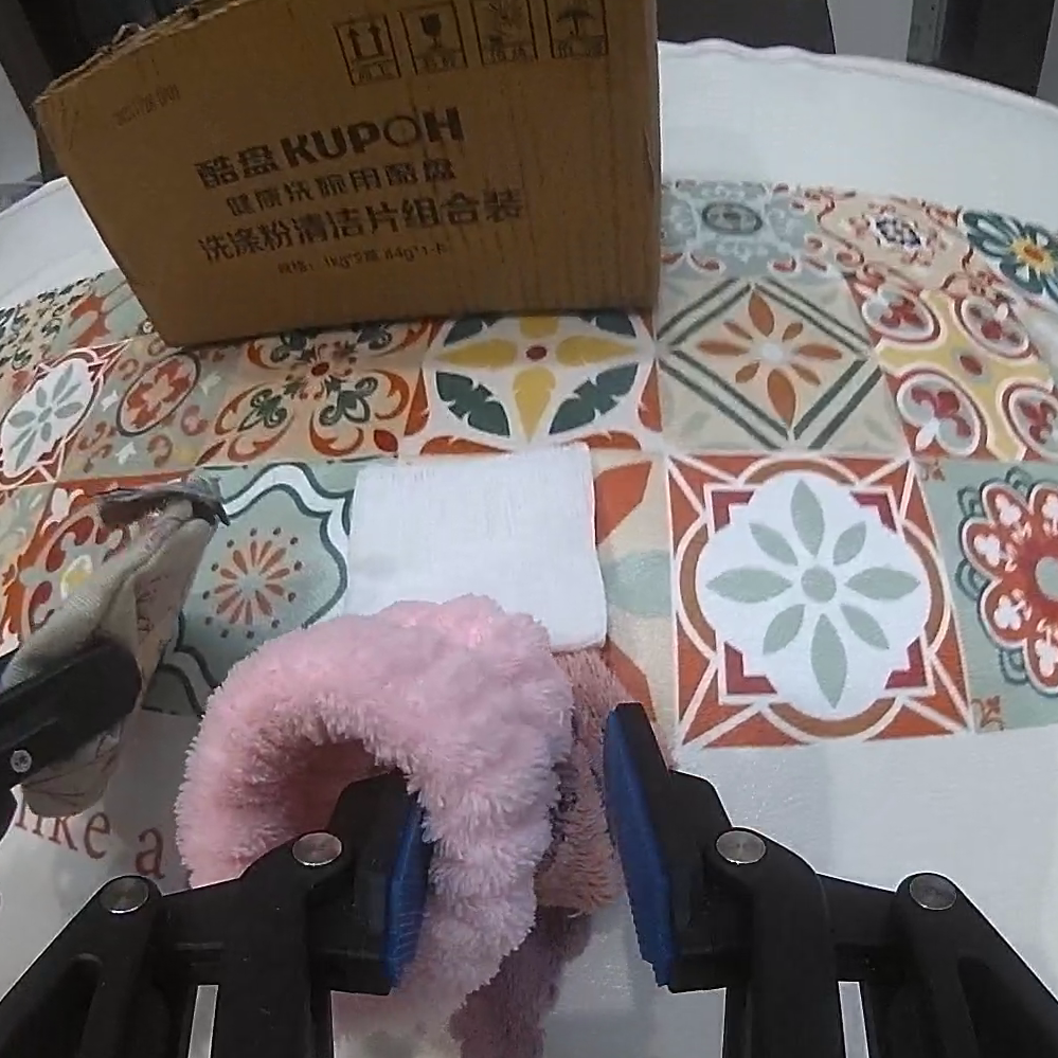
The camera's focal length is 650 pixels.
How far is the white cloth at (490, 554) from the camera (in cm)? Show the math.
Actual size ~ 7.9 cm
Edges: (349, 568), (596, 545)
Size in pixels = sqrt((596 - 349)**2 + (568 - 545)**2) = 248 px
Distance = focal length * actual size / size in pixels = 650 * 7.9 / 248 = 20.7 cm
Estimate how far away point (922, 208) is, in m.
0.279
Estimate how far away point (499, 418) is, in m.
0.231
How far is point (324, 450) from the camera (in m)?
0.236
